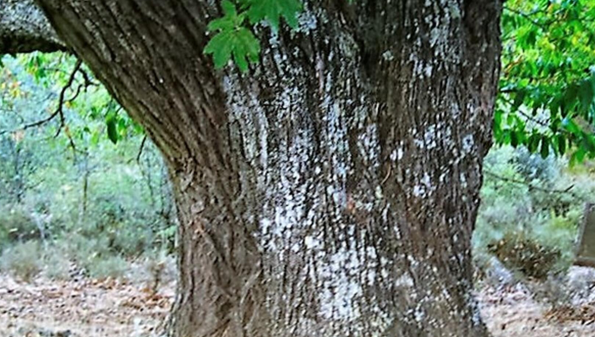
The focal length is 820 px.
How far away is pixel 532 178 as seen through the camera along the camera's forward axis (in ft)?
37.8

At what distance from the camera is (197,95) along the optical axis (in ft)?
10.2

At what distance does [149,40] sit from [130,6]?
16cm

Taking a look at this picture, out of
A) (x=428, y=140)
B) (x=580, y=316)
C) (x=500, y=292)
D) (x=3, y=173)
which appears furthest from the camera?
(x=3, y=173)

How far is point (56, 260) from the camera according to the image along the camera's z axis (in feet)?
25.9

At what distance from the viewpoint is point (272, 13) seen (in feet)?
7.67

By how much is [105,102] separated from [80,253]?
205 centimetres

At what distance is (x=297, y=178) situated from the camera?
320 centimetres

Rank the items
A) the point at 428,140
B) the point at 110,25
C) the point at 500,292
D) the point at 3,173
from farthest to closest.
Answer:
1. the point at 3,173
2. the point at 500,292
3. the point at 428,140
4. the point at 110,25

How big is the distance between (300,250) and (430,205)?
0.56 metres

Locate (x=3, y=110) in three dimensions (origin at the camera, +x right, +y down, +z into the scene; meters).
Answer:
(-3.00, -0.60, 8.36)

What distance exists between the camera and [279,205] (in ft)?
10.6

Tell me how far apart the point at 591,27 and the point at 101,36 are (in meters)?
4.73

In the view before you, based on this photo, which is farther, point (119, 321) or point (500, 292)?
point (500, 292)

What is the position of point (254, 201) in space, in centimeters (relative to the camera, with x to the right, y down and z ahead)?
(-17, 13, 328)

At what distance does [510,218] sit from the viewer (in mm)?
9403

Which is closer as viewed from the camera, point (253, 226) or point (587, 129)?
point (253, 226)

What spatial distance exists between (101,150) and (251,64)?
8341mm

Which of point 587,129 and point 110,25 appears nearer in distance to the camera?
point 110,25

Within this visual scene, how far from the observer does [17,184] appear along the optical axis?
34.3 ft

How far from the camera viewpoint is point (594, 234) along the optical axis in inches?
121

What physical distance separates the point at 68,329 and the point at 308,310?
261cm

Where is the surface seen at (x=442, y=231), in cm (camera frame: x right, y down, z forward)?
(59, 26, 339)
